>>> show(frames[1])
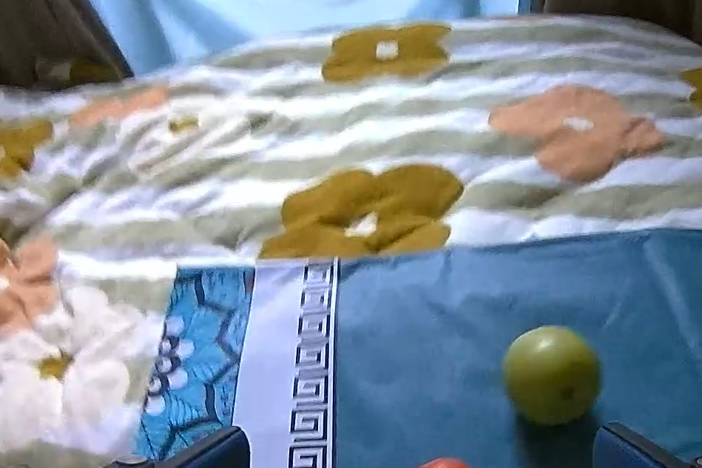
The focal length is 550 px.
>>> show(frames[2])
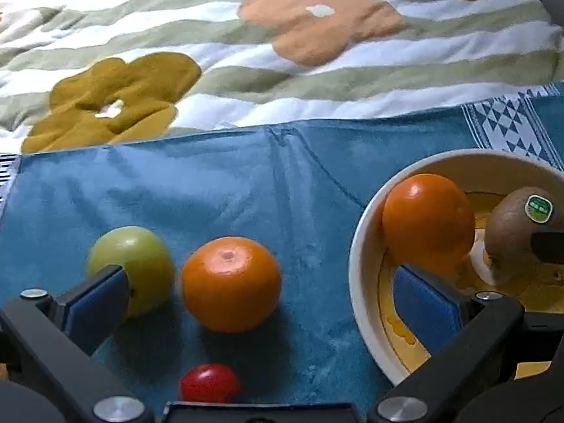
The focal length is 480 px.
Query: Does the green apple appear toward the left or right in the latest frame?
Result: Left.
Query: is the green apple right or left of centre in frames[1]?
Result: Right.
